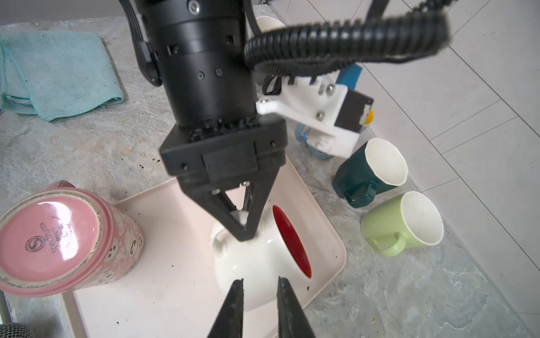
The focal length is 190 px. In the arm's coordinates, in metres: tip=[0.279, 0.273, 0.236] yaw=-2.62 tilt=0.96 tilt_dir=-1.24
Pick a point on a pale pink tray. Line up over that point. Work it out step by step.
Pale pink tray: pixel (166, 300)
Spot straight below the gripper: (219, 287)
Offset right in the picture ≈ -0.071 m
Offset up in the picture ≈ -0.016 m
Picture right, in the arm's axes = (cos(yaw), sin(yaw)) = (cos(-2.62), sin(-2.62)) = (-0.867, -0.498)
Picture up, in the arm's axes = (-sin(yaw), cos(yaw)) = (0.498, -0.867)
Move = offset right × picture right + offset up × picture up = -0.071 × (-0.867, -0.498) + (-0.016) × (0.498, -0.867) = (0.054, 0.049) m
Goal = tip + move = (0.279, 0.273) + (0.054, 0.049) = (0.333, 0.322) m
Distance to move = √(0.054² + 0.049²) = 0.073 m
Lined up before the move (within 0.02 m)? 0.073 ≥ 0.02, so no
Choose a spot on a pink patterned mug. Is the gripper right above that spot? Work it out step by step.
Pink patterned mug: pixel (72, 244)
Spot straight below the gripper: (219, 287)
Offset right in the picture ≈ -0.139 m
Offset up in the picture ≈ 0.033 m
Picture right, in the arm's axes = (cos(yaw), sin(yaw)) = (cos(-2.62), sin(-2.62)) = (-0.867, -0.498)
Picture up, in the arm's axes = (-sin(yaw), cos(yaw)) = (0.498, -0.867)
Move = offset right × picture right + offset up × picture up = -0.139 × (-0.867, -0.498) + 0.033 × (0.498, -0.867) = (0.137, 0.041) m
Goal = tip + move = (0.279, 0.273) + (0.137, 0.041) = (0.416, 0.314) m
Distance to move = √(0.137² + 0.041²) = 0.143 m
Lined up (within 0.02 m)? 0.143 ≥ 0.02, so no
